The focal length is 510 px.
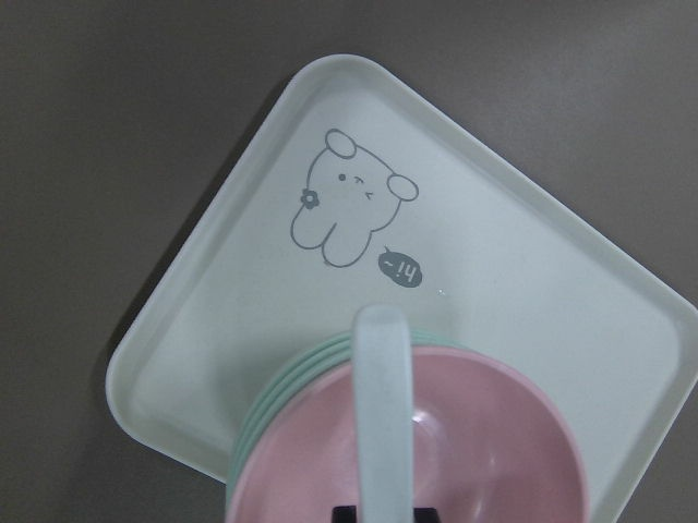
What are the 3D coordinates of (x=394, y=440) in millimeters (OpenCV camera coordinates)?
(11, 44, 127)

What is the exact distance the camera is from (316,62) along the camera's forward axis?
25.5 centimetres

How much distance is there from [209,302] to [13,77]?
0.139m

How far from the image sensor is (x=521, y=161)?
296 mm

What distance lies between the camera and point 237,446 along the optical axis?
0.237 metres

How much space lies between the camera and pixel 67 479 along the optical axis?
249mm

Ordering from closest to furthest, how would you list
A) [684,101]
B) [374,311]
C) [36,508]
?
[374,311]
[36,508]
[684,101]

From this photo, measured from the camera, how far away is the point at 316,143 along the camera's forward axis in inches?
10.50

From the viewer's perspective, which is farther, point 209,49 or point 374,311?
point 209,49

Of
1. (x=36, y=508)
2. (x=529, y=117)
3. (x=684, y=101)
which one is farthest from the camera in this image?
(x=684, y=101)

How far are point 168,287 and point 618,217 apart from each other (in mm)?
267

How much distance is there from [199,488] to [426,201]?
19.6 centimetres

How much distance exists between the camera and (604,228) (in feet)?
1.024

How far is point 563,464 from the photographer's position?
9.16 inches

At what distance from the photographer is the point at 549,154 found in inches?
11.82

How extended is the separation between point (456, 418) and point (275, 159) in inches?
6.48

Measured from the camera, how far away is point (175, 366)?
25.8 centimetres

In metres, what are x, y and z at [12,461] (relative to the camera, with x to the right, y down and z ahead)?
(-0.163, 0.095, 0.243)

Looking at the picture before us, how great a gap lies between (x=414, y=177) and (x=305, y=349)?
0.364ft

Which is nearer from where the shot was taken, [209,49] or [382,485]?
[382,485]

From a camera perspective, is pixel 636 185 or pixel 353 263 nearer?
pixel 353 263

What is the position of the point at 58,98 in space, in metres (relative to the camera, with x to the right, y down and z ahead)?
(-0.138, -0.079, 0.240)
